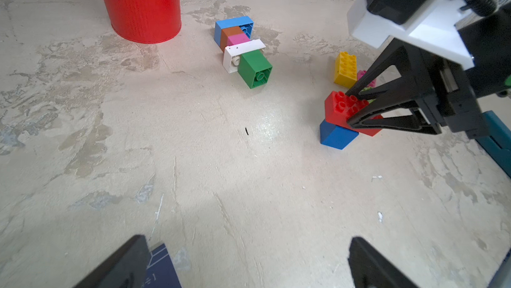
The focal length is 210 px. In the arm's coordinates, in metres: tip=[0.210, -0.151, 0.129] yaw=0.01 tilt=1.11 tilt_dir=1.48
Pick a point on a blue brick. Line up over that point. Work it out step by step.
Blue brick: pixel (336, 136)
Where the gripper would land: (226, 270)
Offset right in the picture ≈ 0.129 m
Offset up in the picture ≈ 0.136 m
Picture right, in the arm's axes = (cos(yaw), sin(yaw)) = (cos(0.01), sin(0.01)) = (1.000, 0.010)
Picture up, in the arm's axes = (-sin(yaw), cos(yaw)) = (-0.010, 1.000)
Move = offset right × picture right + offset up × picture up = 0.129 × (1.000, 0.010) + 0.136 × (-0.010, 1.000) = (0.128, 0.137) m
New position = tip + move = (0.210, -0.151) + (0.128, 0.137) = (0.338, -0.014) m
Distance to move = √(0.128² + 0.137²) = 0.187 m
Already lined up (within 0.02 m)? 0.187 ≥ 0.02, so no
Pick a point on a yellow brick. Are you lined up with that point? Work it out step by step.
Yellow brick: pixel (344, 77)
Where the gripper would land: (226, 270)
Offset right in the picture ≈ 0.179 m
Offset up in the picture ≈ 0.256 m
Picture right, in the arm's axes = (cos(yaw), sin(yaw)) = (cos(0.01), sin(0.01)) = (1.000, 0.010)
Picture up, in the arm's axes = (-sin(yaw), cos(yaw)) = (-0.010, 1.000)
Move = offset right × picture right + offset up × picture up = 0.179 × (1.000, 0.010) + 0.256 × (-0.010, 1.000) = (0.176, 0.258) m
New position = tip + move = (0.210, -0.151) + (0.176, 0.258) = (0.386, 0.107) m
Distance to move = √(0.176² + 0.258²) = 0.312 m
Lined up (within 0.02 m)? 0.312 ≥ 0.02, so no
